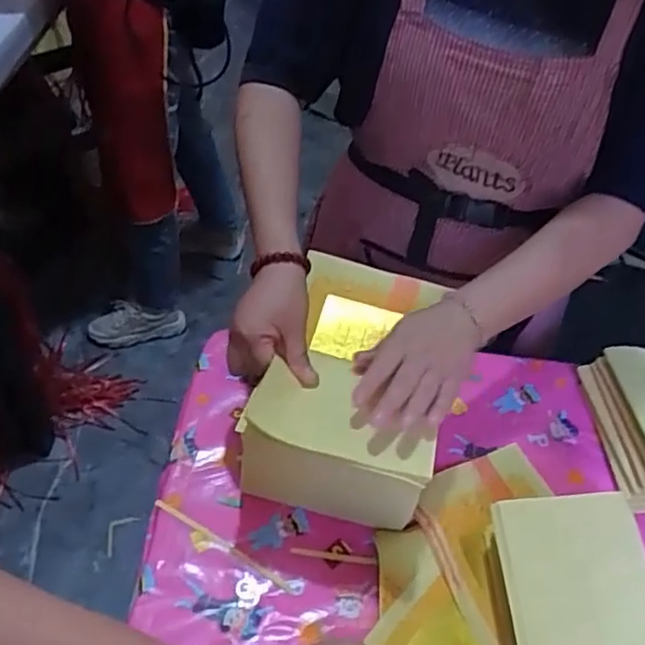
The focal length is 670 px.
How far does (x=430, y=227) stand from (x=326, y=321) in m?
0.20

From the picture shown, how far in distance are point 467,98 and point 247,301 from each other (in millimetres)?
292

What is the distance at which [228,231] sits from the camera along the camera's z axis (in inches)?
72.31

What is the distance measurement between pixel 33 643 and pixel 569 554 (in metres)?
0.43

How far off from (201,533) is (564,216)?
46.4 cm

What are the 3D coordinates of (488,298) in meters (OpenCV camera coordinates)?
(0.156, -0.022, 0.631)

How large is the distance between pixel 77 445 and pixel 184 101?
0.79 meters

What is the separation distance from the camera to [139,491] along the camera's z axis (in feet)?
4.63

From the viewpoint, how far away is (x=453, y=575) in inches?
24.52

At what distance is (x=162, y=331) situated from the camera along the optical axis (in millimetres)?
1695

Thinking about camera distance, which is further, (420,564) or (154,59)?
(154,59)

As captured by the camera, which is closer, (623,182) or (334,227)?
(623,182)

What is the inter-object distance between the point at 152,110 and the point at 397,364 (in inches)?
48.24

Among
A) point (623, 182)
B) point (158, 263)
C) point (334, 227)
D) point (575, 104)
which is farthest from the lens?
point (158, 263)

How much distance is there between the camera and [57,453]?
4.893 ft

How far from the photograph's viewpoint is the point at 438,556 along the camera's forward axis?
628 millimetres

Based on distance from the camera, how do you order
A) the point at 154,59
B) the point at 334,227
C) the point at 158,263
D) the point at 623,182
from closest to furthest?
the point at 623,182
the point at 334,227
the point at 154,59
the point at 158,263

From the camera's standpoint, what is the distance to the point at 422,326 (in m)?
0.60

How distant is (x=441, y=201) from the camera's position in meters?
0.75

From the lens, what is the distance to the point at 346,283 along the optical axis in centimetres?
67.4

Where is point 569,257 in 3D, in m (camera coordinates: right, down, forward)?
(0.234, -0.061, 0.637)

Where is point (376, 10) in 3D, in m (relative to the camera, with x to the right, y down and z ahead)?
(0.057, -0.325, 0.700)
